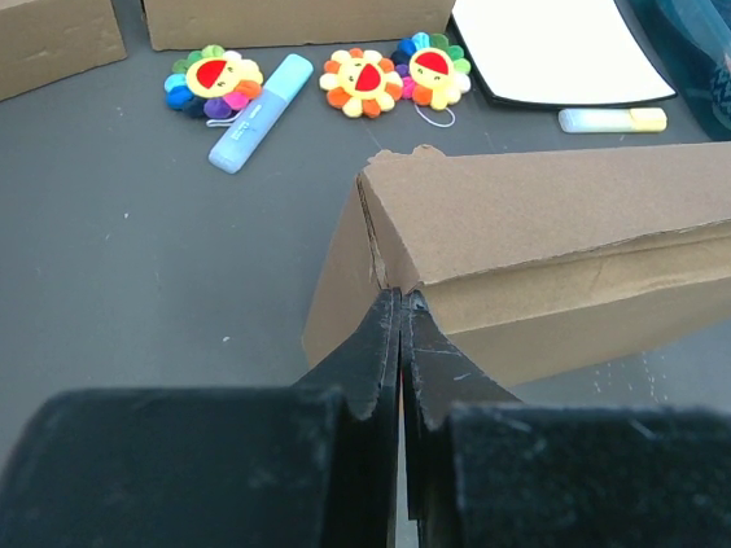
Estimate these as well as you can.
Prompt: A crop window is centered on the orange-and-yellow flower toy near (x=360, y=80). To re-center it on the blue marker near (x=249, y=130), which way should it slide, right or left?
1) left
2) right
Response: 1)

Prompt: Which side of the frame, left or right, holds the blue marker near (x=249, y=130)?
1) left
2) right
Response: 1)

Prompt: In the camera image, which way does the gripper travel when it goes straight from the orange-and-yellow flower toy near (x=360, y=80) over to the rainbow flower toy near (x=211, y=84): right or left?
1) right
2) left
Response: 2)

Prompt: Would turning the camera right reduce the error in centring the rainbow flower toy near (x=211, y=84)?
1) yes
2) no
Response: 2)

